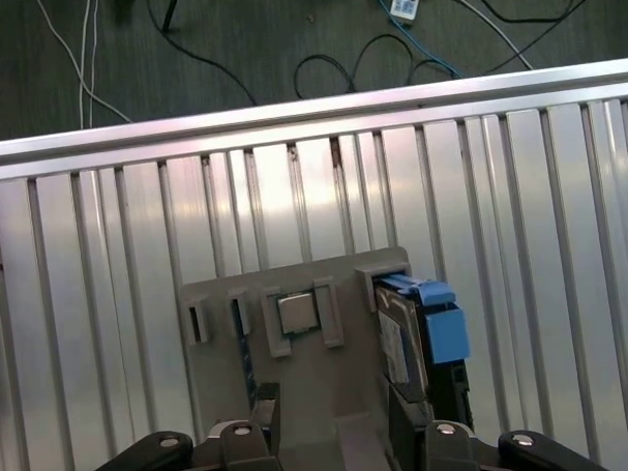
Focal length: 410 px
<question>Report the depth value at the small square chip at pixel <297, 313>.
A) 16.7 cm B) 35.6 cm C) 75.9 cm</question>
<answer>B)</answer>
<question>distance from the disk at pixel <411, 335> to the small square chip at pixel <297, 313>?
A) 54.9 cm B) 27.8 cm C) 14.0 cm D) 7.1 cm</question>
<answer>C)</answer>
<question>Would you say the disk at pixel <411, 335> or pixel <568, 19> is farther from the camera?
A) pixel <568, 19> B) the disk at pixel <411, 335></question>
<answer>A)</answer>
<question>is pixel <269, 58> nearer to camera compared to pixel <415, 193>
A) Yes B) No</question>
<answer>B)</answer>
<question>I'd like the distance from the camera to pixel <275, 159>.
A) 65.1 cm B) 37.9 cm C) 22.1 cm</question>
<answer>B)</answer>
<question>Give me the range from the camera to pixel <51, 437>.
A) 36.3 cm B) 59.6 cm</question>
<answer>A)</answer>
<question>In the actual world, pixel <333, 81> is how far from pixel <275, 159>?
A) 187.3 cm B) 95.2 cm</question>
<answer>B)</answer>
<question>Report the depth value at pixel <333, 81>.
A) 124.1 cm B) 62.4 cm C) 246.7 cm</question>
<answer>A)</answer>
